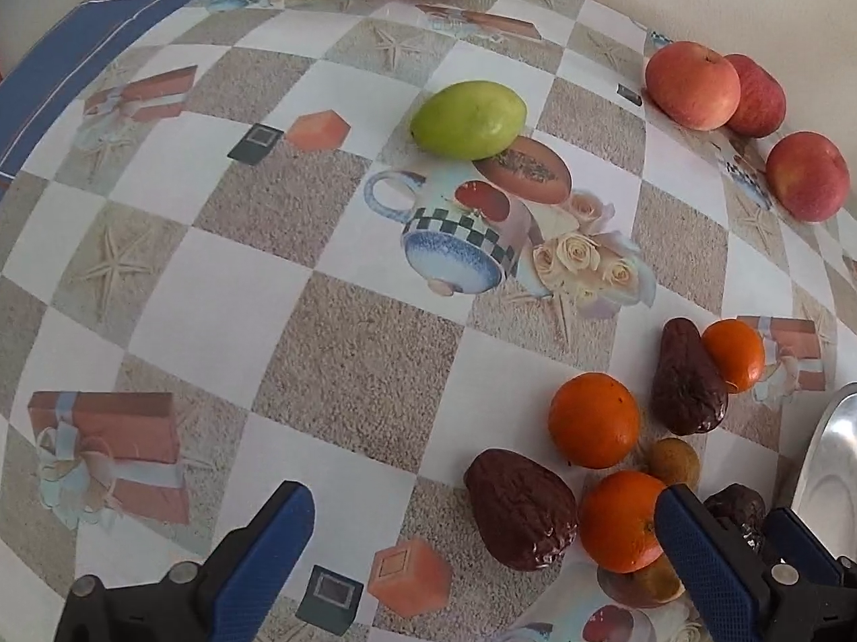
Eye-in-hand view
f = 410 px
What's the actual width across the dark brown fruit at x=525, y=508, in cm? It's about 3.4 cm across.
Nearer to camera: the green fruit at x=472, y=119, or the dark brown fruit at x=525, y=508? The nearer one is the dark brown fruit.
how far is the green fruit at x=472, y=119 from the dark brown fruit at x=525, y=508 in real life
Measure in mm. roughly 157 mm
